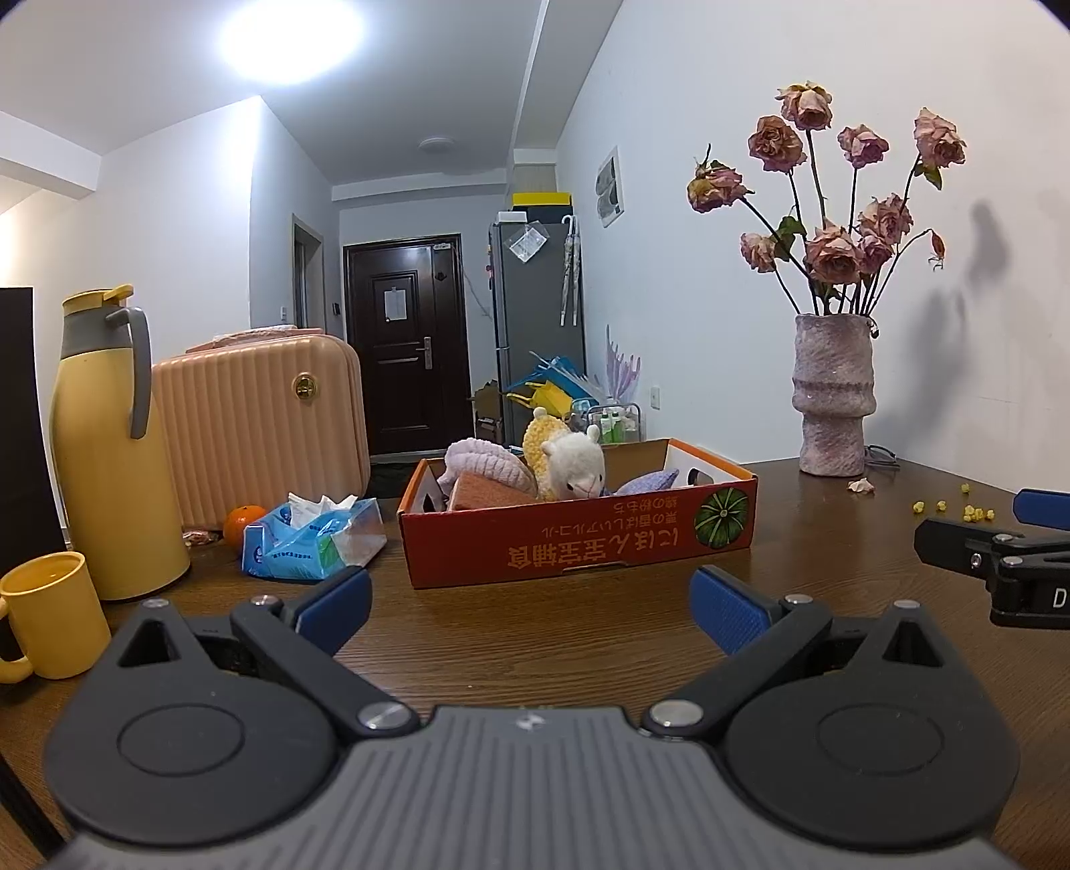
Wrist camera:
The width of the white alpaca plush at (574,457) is 4.9 centimeters.
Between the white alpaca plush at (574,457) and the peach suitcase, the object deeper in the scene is the peach suitcase.
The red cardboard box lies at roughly 43.7 centimeters from the camera.
